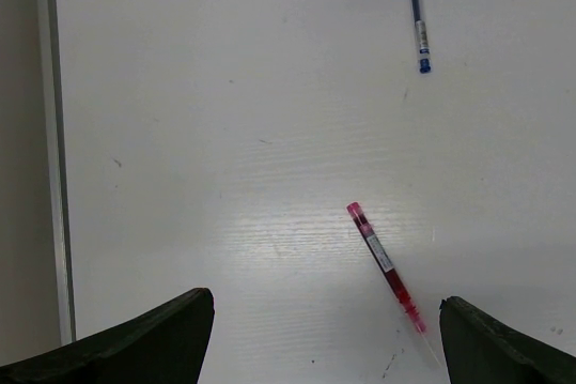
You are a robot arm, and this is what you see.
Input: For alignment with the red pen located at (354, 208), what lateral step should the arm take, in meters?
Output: right: 0.015 meters
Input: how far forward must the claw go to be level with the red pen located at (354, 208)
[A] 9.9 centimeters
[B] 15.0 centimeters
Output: B
